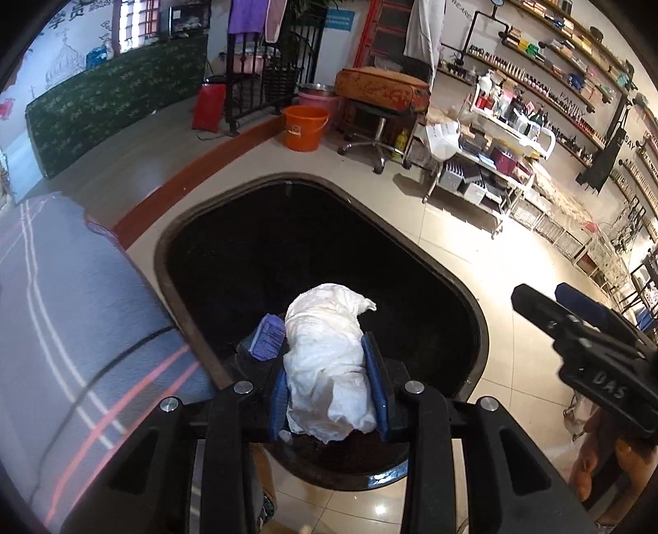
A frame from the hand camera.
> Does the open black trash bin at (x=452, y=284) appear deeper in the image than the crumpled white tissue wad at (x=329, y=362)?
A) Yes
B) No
A)
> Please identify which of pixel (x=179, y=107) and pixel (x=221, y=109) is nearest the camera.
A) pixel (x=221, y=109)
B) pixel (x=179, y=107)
A)
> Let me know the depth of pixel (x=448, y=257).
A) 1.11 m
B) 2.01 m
A)
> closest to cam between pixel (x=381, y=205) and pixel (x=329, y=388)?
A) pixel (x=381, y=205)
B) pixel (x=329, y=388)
B)
